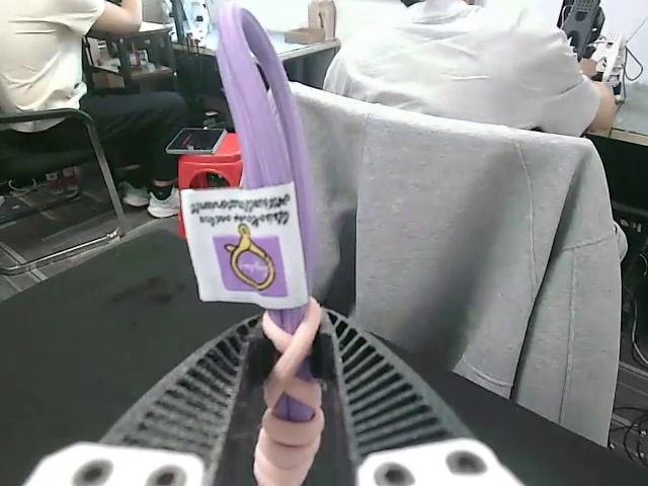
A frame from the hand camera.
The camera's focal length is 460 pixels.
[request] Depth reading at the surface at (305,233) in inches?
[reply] ~4.8 in
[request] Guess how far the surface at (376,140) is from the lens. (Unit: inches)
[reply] ~22.8 in
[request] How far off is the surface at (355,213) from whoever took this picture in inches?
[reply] ~26.1 in
